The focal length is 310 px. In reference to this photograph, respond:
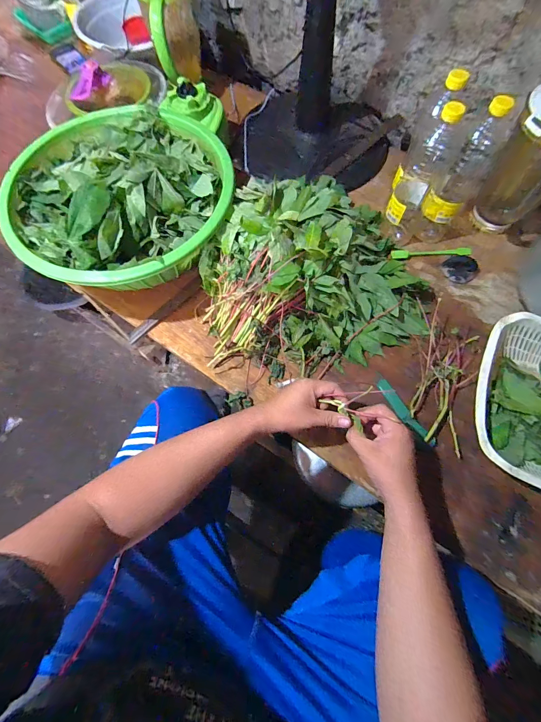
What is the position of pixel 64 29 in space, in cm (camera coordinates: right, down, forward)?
(-62.7, -100.7, 93.8)

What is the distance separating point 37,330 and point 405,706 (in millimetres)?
1424

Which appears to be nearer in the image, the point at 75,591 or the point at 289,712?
the point at 75,591

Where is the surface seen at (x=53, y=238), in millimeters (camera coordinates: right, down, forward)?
(-363, -205, 516)

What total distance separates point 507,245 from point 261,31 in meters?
0.879

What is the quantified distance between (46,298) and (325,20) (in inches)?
43.93

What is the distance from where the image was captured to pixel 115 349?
3.855ft

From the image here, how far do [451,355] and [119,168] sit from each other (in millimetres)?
704

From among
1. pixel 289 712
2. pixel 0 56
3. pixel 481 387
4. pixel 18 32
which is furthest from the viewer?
pixel 18 32

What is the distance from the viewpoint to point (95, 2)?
0.860 m

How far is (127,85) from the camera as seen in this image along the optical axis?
86.1 centimetres

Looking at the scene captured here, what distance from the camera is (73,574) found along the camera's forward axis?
314 mm

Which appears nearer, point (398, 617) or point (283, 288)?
point (398, 617)

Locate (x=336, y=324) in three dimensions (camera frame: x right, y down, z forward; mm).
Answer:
(128, -71, 597)

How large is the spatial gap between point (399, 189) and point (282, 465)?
2.605 ft

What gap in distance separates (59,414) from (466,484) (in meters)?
1.196

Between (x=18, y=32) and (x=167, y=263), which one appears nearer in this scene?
(x=167, y=263)

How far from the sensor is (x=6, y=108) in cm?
100.2

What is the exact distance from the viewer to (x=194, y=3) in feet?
2.889

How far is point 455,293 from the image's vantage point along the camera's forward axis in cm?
66.4

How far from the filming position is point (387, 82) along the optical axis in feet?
2.607

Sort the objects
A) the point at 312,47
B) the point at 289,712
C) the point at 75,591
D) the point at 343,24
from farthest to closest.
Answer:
the point at 343,24 → the point at 312,47 → the point at 289,712 → the point at 75,591

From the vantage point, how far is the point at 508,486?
0.535 metres
